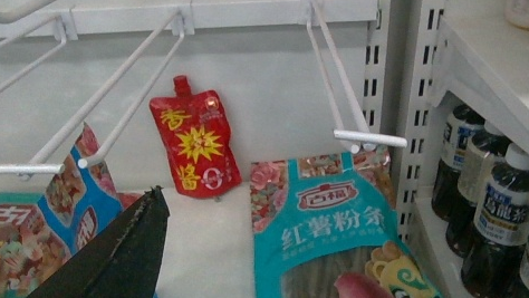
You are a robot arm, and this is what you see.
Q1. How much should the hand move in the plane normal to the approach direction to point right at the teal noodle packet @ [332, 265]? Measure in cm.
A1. The alignment correction needed for the teal noodle packet @ [332, 265] in the gripper frame is 1.9 centimeters right and 31.4 centimeters down.

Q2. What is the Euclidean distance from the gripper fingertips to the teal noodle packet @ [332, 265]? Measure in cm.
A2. Around 40.3 centimeters to the teal noodle packet @ [332, 265].

